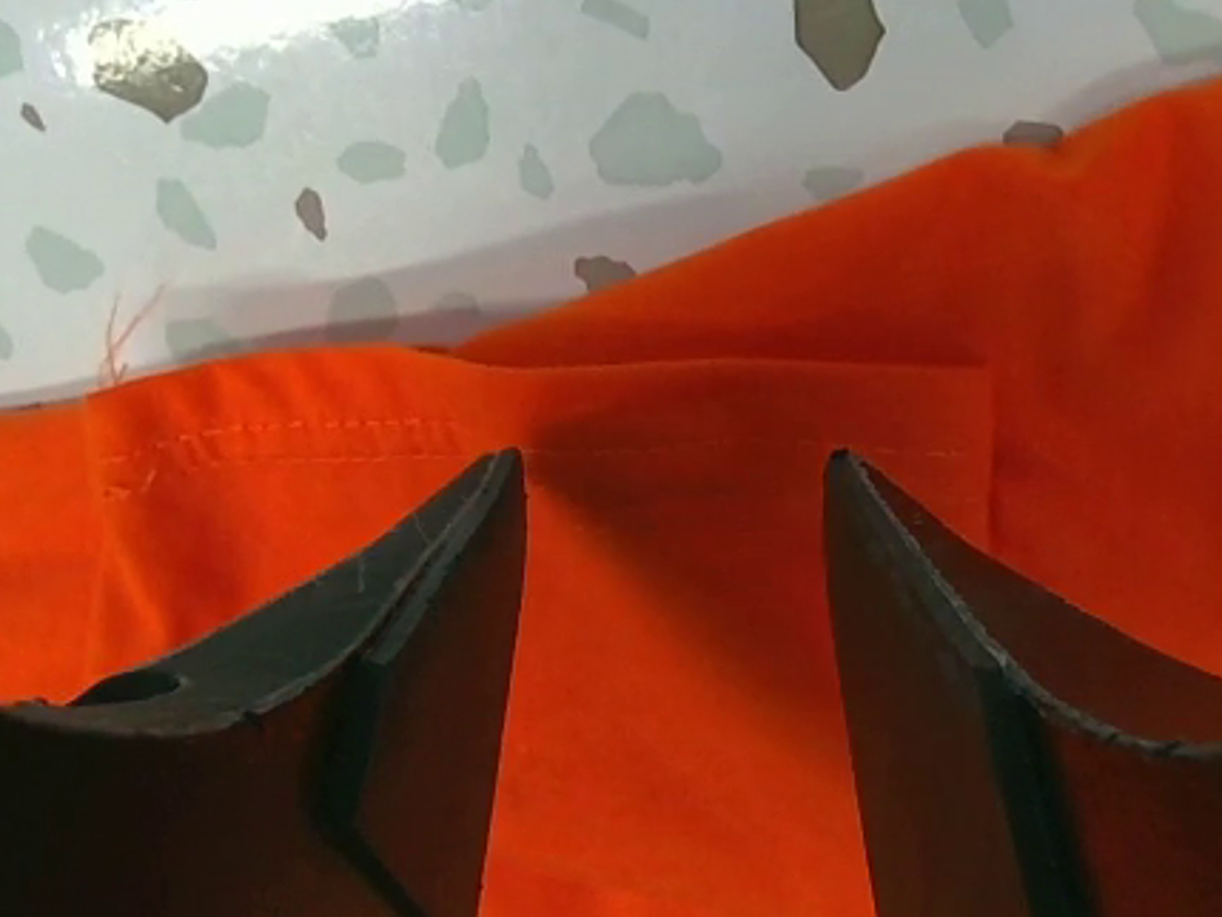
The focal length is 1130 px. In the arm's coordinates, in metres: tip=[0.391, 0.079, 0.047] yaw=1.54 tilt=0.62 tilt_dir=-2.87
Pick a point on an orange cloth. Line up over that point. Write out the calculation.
Orange cloth: pixel (1103, 343)
Spot straight below the gripper: (702, 425)
Gap right in the picture ≈ 0.057 m
Gap up in the picture ≈ 0.017 m
Picture right, in the arm's axes = (cos(yaw), sin(yaw)) = (cos(1.54), sin(1.54)) = (0.031, 1.000)
Picture up, in the arm's axes = (-sin(yaw), cos(yaw)) = (-1.000, 0.031)
Move = gap right × picture right + gap up × picture up = 0.057 × (0.031, 1.000) + 0.017 × (-1.000, 0.031) = (-0.015, 0.058) m
New position = tip + move = (0.391, 0.079) + (-0.015, 0.058) = (0.376, 0.137) m
Distance to move = √((-0.015)² + 0.058²) = 0.060 m
Lined up before moving (within 0.02 m)? 0.060 ≥ 0.02, so no
